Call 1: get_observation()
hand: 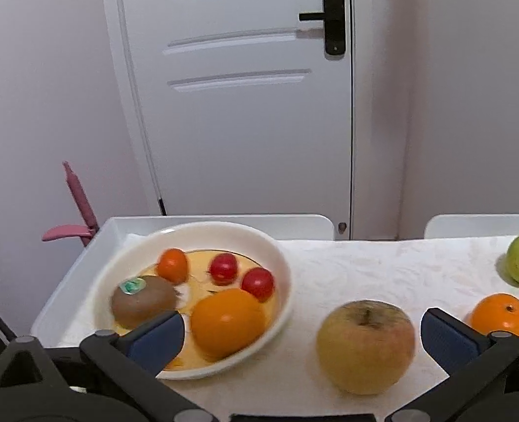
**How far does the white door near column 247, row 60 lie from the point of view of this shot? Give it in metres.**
The white door near column 247, row 60 has a depth from the camera of 1.145m.

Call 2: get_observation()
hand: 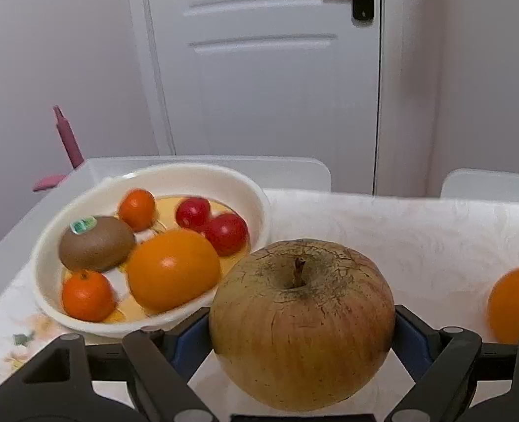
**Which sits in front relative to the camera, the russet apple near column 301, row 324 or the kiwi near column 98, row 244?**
Of the russet apple near column 301, row 324 and the kiwi near column 98, row 244, nearest the camera position is the russet apple.

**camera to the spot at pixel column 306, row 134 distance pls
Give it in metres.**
In this image, the depth of the spot at pixel column 306, row 134 is roughly 1.250m.

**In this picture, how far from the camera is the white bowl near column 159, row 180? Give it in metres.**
From where the picture was taken, the white bowl near column 159, row 180 is about 0.356m away.

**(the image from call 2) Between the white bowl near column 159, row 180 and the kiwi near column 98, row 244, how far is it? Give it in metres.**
The actual distance between the kiwi near column 98, row 244 and the white bowl near column 159, row 180 is close to 0.110m.

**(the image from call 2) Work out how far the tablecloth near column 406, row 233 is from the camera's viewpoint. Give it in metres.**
The distance between the camera and the tablecloth near column 406, row 233 comes out to 0.288m.

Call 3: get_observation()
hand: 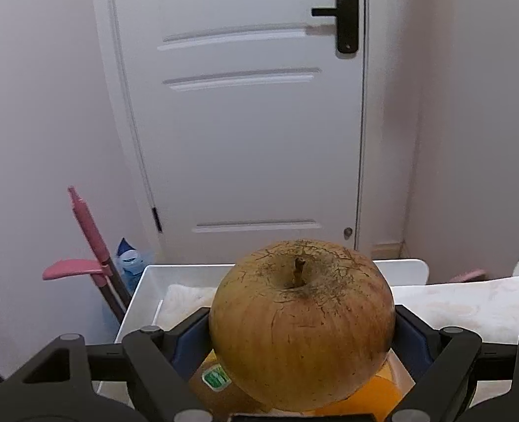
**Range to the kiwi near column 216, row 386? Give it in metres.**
Judging by eye, the kiwi near column 216, row 386 is 0.226m from the camera.

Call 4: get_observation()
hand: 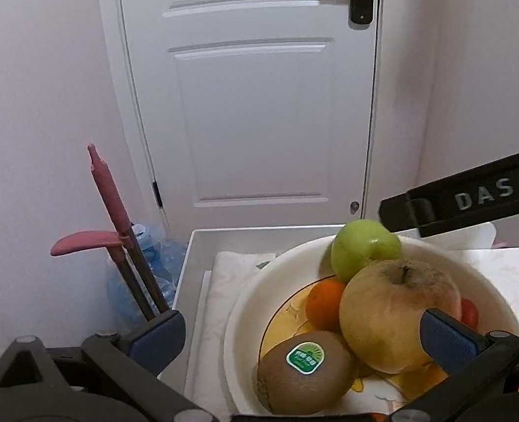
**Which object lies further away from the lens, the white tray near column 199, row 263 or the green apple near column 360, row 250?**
Between the white tray near column 199, row 263 and the green apple near column 360, row 250, the object deeper in the scene is the white tray.

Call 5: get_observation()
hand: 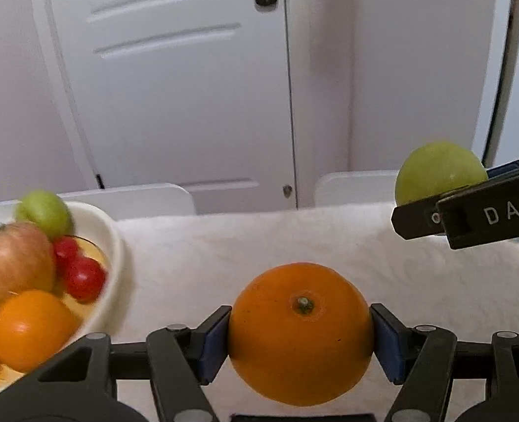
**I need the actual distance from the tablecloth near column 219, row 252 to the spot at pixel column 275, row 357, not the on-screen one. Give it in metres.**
The real-world distance between the tablecloth near column 219, row 252 and the spot at pixel column 275, row 357 is approximately 0.184m.

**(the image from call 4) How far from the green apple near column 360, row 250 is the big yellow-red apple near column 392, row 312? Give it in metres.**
distance from the big yellow-red apple near column 392, row 312 to the green apple near column 360, row 250 is roughly 0.068m

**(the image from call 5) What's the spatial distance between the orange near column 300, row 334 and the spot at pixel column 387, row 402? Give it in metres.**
The Euclidean distance from the orange near column 300, row 334 to the spot at pixel column 387, row 402 measures 0.112m.

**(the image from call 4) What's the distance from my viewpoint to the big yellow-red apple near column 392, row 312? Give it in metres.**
The range from the camera to the big yellow-red apple near column 392, row 312 is 0.179m.

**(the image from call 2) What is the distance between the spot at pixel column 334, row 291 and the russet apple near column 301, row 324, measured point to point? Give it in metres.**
Measured point to point, the spot at pixel column 334, row 291 and the russet apple near column 301, row 324 are 0.016m apart.

